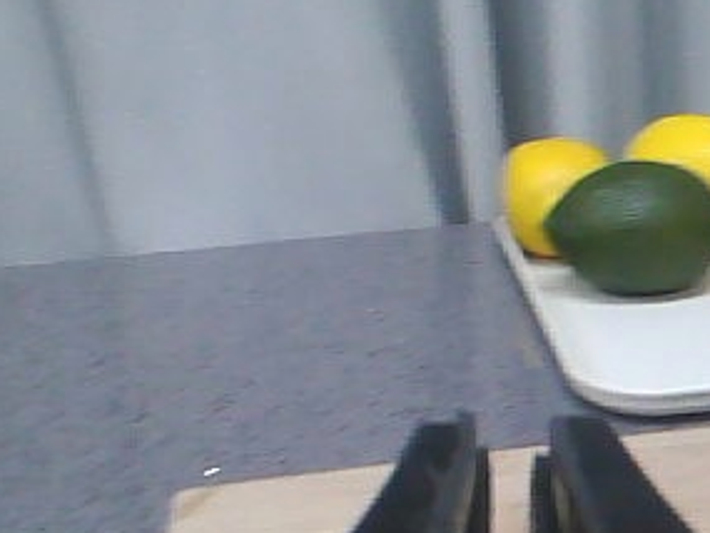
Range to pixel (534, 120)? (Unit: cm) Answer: 74.1 cm
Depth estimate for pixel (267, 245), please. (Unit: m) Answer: 0.714 m
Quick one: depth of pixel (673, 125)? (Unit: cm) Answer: 64.7 cm
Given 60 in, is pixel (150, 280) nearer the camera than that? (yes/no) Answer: yes
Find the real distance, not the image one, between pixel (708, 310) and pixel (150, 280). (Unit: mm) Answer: 297 mm
